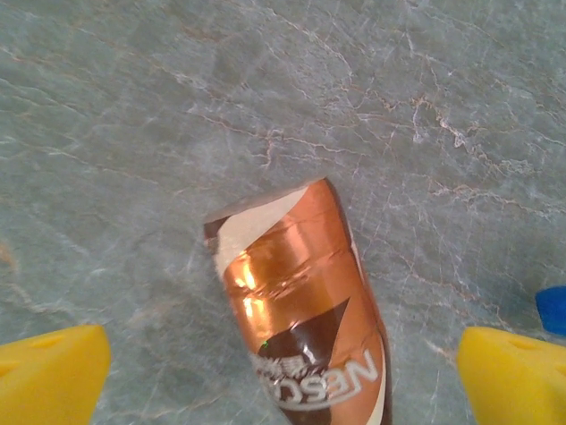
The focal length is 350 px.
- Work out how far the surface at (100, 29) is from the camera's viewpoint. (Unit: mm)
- 181 mm
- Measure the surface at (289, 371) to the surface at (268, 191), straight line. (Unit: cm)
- 9.1 cm
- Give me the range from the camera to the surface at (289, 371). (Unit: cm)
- 12.3 cm
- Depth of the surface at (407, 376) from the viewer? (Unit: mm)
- 183 mm
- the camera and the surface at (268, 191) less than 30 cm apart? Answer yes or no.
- yes
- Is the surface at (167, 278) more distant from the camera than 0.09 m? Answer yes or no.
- yes
